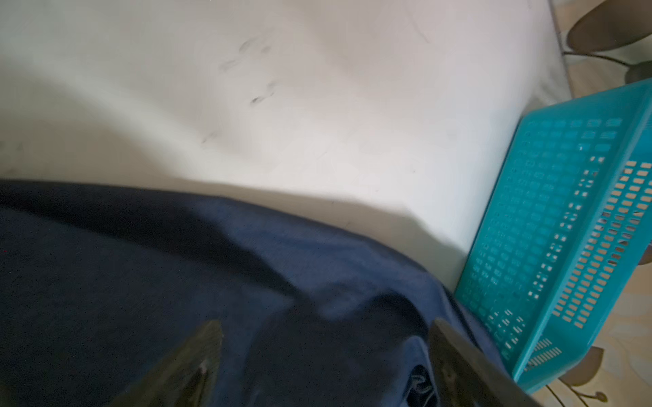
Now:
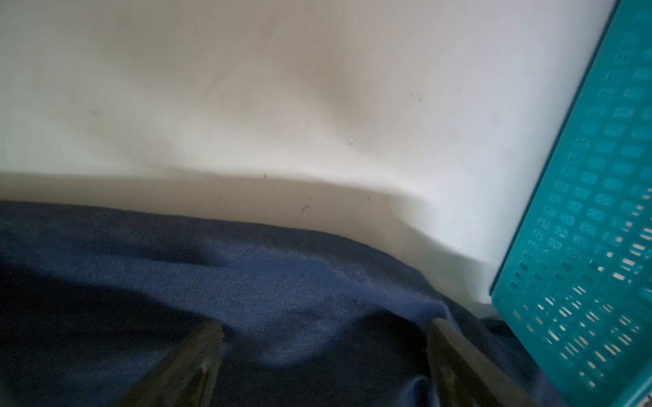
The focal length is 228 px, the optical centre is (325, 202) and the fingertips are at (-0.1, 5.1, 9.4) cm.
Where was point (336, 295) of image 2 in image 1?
[360, 276]
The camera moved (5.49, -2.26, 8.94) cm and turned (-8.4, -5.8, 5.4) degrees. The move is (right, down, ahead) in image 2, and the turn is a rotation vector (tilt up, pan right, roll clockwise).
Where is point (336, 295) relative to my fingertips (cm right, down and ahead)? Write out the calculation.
Same point in image 1: (360, 276)
Lens distortion: small
Without the rotation = (360, 276) rotated by (8.4, 5.8, -5.4) degrees = (388, 237)
Parallax in y = 237 - 295 = -58 px
Pixels from centre = 237 - 202 = 35 px
Depth = (focal length * move down - pixels from centre * move ahead) / parallax = (228 * (-2.26) - 35 * 8.94) / (-58) = (-515.28 - 312.9) / (-58) = -828.18 / (-58) = 14.3 cm
Right of the camera ≈ 0.7 cm
Down from the camera ≈ 5.5 cm
Offset = (right, down, depth) - fingertips = (0.7, 5.5, 14.3) - (-0.1, 5.1, 9.4) = (0.8, 0.4, 4.9) cm
Would closing now pinch that exact spot? no
